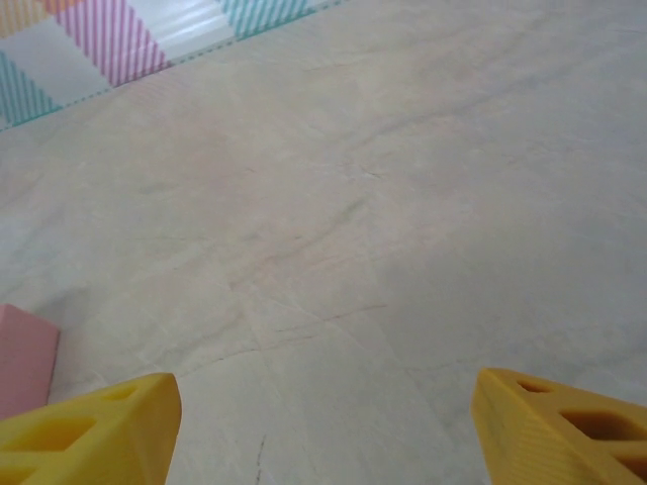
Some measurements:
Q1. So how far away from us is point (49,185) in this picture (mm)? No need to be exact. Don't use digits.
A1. three hundred eighty-five millimetres

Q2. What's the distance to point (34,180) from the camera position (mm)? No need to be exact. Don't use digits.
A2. four hundred two millimetres

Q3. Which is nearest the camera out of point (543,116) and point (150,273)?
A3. point (543,116)

